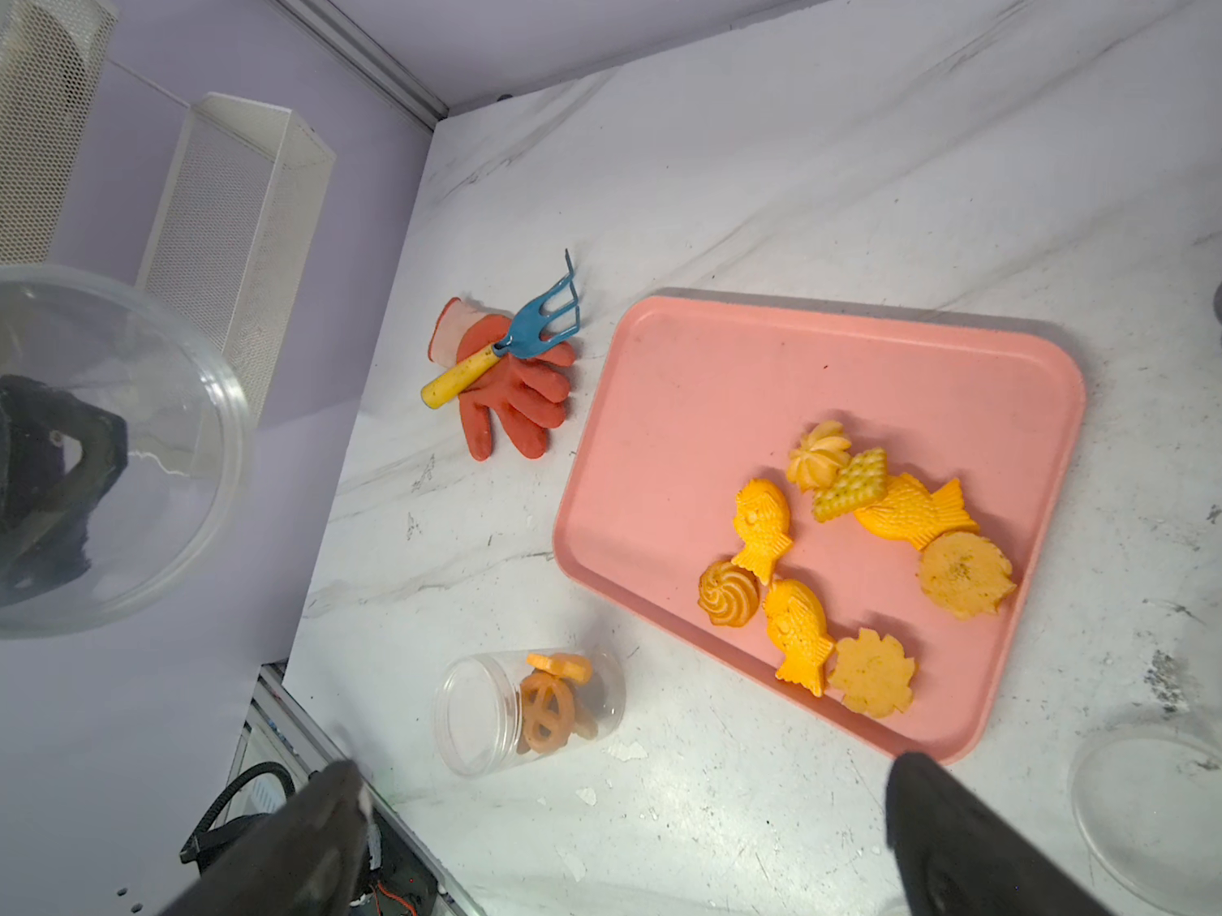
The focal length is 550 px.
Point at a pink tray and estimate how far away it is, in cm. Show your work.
Pixel: (720, 383)
Edges: (586, 426), (1034, 568)
Span in the image = sqrt((1034 - 586)^2 + (568 - 426)^2) = 470 px
Physical span: about 30.9 cm
Distance = focal length * physical span / span in the image = 550 * 30.9 / 470 = 36.2 cm
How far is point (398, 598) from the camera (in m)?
0.582
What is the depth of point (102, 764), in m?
0.621
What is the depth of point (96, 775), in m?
0.619
